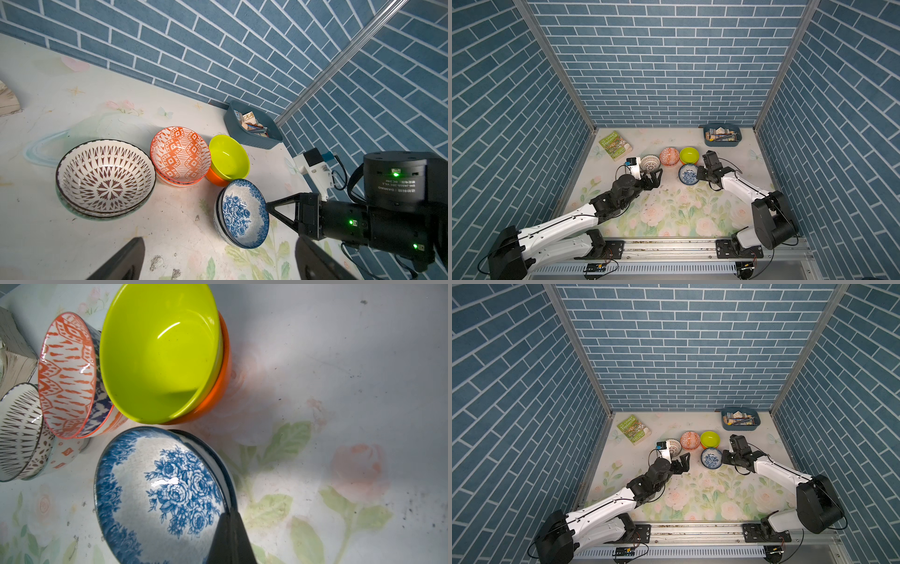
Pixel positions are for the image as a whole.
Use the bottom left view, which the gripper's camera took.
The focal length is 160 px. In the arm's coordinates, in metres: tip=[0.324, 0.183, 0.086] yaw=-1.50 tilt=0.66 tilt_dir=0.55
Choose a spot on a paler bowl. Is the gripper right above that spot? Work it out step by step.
Paler bowl: at (66, 453)
Going straight down, the gripper lands at: (250, 488)
Gap right in the picture ≈ -0.235 m
Gap up in the picture ≈ 0.032 m
Picture right, in the arm's axes = (cos(yaw), sin(yaw)) = (cos(-1.50), sin(-1.50)) = (0.071, -0.997)
Picture up, in the arm's axes = (-sin(yaw), cos(yaw)) = (0.997, 0.071)
Move = gap right · picture right + gap up · picture up = -0.235 · (0.071, -0.997) + 0.032 · (0.997, 0.071) = (0.015, 0.237) m
New position = tip + move = (0.324, 0.183) + (0.015, 0.237) = (0.339, 0.420) m
Length of the move = √(0.015² + 0.237²) = 0.237 m
Lined up (within 0.02 m)? 0.237 ≥ 0.02, so no
